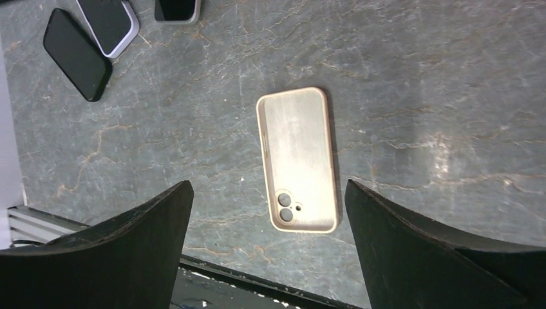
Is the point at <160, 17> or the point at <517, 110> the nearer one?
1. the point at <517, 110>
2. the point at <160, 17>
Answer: 1
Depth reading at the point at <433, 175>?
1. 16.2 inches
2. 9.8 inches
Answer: 2
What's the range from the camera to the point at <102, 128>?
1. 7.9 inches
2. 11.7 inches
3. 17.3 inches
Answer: 3
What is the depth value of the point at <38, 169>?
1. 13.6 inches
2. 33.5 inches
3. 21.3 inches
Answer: 3
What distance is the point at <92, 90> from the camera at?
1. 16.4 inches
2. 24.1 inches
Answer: 1
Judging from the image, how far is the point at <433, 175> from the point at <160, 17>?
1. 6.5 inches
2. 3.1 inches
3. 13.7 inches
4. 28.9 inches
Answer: 3
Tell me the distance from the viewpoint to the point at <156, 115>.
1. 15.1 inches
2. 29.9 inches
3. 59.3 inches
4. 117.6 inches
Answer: 1
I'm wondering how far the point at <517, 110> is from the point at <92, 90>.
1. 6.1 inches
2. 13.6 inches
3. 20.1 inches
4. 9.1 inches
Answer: 3
